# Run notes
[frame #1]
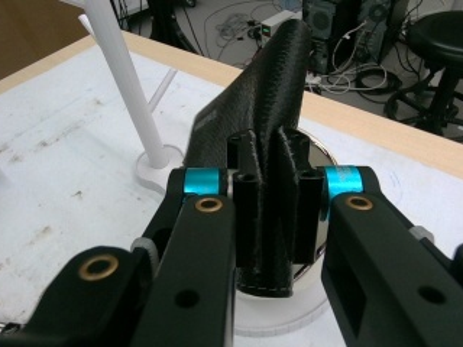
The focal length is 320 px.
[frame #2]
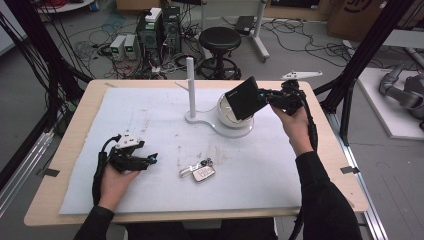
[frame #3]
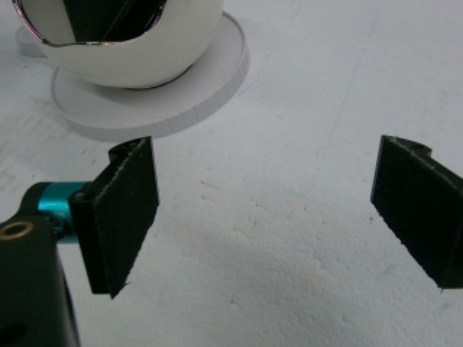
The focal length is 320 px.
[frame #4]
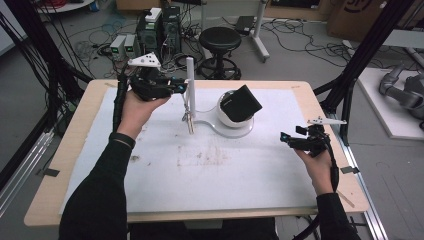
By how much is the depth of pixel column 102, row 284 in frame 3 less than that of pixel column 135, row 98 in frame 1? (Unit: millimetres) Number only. 207
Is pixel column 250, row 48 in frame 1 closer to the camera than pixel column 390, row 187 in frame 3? no
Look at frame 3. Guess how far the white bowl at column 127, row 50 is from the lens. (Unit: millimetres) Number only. 184
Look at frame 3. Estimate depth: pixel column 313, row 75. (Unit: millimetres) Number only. 244
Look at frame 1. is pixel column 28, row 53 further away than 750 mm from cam yes
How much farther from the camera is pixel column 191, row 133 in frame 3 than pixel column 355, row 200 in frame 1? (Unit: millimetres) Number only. 148
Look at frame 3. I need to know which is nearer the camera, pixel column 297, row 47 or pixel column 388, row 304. pixel column 388, row 304
